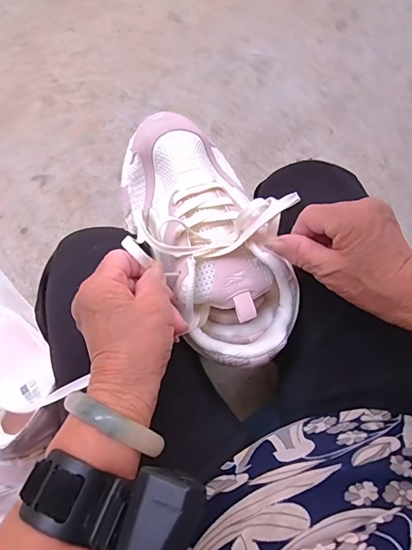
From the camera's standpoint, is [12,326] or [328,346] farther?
[12,326]

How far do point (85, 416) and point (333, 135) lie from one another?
820mm

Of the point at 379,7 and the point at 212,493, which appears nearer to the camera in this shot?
the point at 212,493

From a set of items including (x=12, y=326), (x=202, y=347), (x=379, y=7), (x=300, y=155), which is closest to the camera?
(x=202, y=347)

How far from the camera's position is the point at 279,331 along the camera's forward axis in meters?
0.338

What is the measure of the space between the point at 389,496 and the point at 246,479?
0.312 ft

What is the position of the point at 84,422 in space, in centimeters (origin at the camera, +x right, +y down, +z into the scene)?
(-6.9, 8.3, 23.3)

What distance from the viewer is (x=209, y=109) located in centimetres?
89.1

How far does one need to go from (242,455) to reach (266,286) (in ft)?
0.449

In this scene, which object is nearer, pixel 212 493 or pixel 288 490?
pixel 288 490

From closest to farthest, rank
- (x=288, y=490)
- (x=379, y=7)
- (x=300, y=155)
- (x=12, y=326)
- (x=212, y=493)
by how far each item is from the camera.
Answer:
(x=288, y=490) → (x=212, y=493) → (x=12, y=326) → (x=300, y=155) → (x=379, y=7)

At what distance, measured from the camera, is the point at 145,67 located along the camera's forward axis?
92.4 centimetres

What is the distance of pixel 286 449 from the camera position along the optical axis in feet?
1.032

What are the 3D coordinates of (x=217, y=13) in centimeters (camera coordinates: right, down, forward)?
(2.8, -61.1, 96.7)

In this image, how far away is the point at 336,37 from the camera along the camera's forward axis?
0.938 metres

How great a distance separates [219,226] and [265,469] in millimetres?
191

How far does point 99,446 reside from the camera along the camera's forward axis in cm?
22.7

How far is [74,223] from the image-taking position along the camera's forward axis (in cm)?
80.1

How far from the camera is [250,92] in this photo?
0.893 meters

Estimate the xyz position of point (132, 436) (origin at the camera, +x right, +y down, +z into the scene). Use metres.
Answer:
(-0.042, 0.092, 0.235)

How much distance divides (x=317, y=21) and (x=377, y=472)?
0.983 m

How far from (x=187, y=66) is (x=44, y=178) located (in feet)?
1.322

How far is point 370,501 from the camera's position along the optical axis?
260 mm
